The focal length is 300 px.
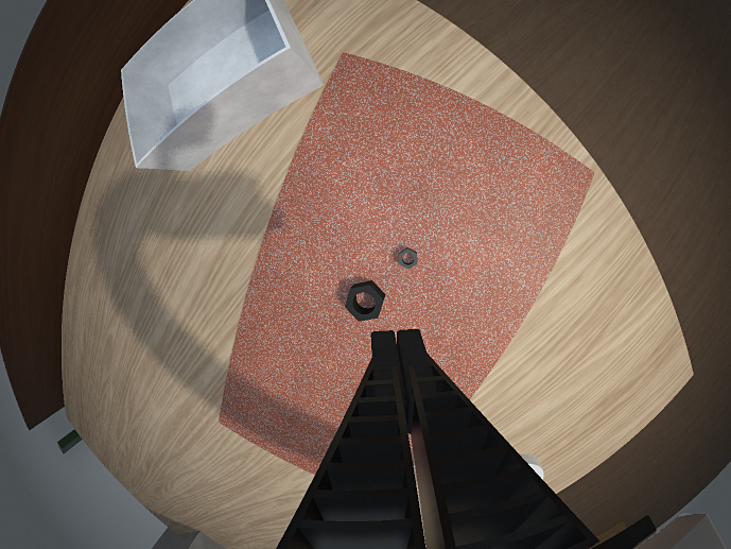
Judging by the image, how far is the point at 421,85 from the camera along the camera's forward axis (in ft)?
0.744

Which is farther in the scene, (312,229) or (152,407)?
(152,407)

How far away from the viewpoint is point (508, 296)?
0.257 metres

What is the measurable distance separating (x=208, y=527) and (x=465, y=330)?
34.95 inches

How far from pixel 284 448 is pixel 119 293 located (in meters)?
0.354

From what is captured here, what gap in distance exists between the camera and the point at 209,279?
1.029 feet

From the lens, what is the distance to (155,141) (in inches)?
9.30

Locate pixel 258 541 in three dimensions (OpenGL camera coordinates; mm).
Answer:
(-267, -659, -484)

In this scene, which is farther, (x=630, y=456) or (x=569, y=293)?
(x=630, y=456)

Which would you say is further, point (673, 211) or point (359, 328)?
point (673, 211)

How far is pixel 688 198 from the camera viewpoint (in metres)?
0.750

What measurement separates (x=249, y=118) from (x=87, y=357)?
0.648m

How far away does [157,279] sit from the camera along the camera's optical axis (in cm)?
33.2

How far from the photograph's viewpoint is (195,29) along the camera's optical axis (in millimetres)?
201

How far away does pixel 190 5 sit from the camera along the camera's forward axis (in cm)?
16.5

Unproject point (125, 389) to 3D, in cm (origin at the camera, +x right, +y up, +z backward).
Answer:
(-47.9, -22.8, -42.0)

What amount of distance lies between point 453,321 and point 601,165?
112.0 centimetres
